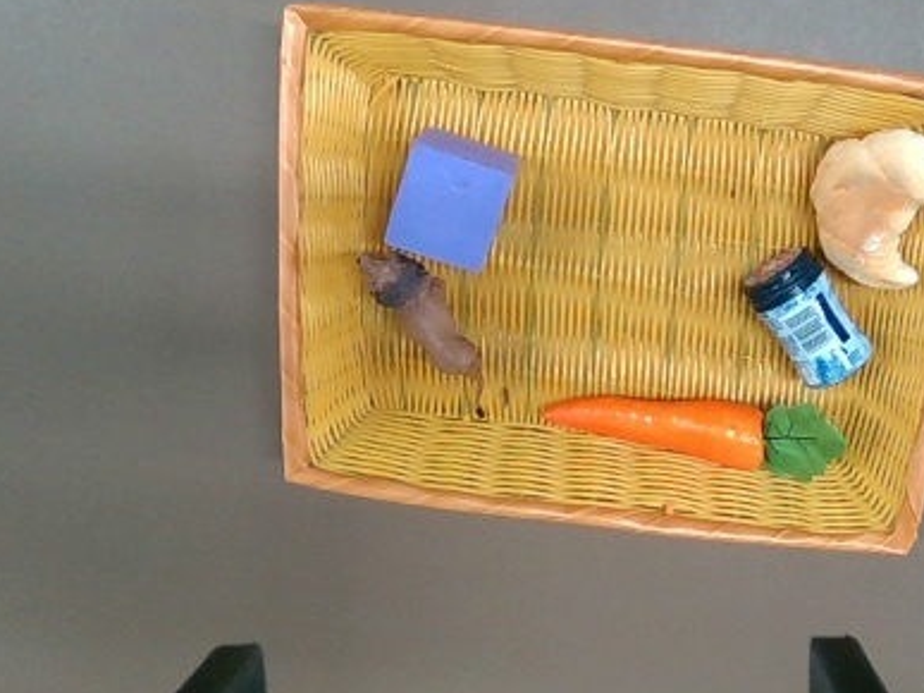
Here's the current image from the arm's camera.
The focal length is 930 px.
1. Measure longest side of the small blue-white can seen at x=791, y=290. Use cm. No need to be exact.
9
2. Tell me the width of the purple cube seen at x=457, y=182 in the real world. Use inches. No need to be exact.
2
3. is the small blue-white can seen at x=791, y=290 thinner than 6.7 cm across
yes
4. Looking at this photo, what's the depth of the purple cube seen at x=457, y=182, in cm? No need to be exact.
52
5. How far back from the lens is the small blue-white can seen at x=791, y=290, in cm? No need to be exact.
55
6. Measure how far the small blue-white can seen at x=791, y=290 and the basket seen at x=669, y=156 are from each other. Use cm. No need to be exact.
11
